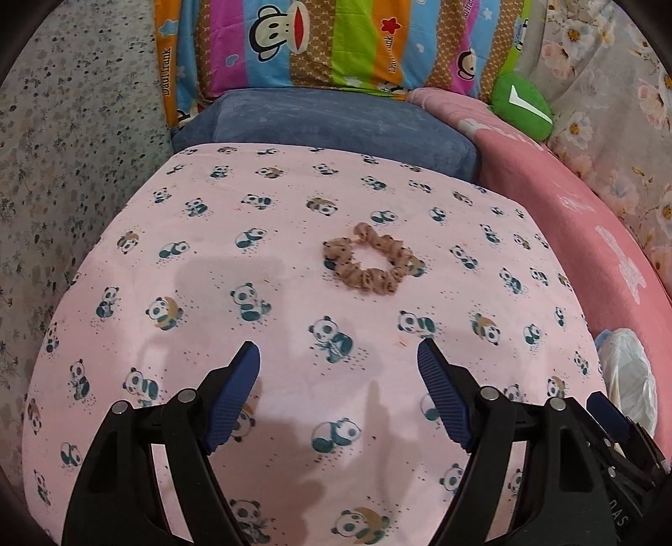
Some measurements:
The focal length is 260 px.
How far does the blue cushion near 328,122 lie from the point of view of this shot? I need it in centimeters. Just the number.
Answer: 48.6
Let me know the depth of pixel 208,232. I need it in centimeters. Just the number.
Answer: 24.0
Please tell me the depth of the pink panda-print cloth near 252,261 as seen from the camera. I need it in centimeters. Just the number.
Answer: 22.4
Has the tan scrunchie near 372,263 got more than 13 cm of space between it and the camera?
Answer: Yep.
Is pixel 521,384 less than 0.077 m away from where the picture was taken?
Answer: Nope.
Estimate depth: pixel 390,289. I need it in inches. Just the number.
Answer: 8.6
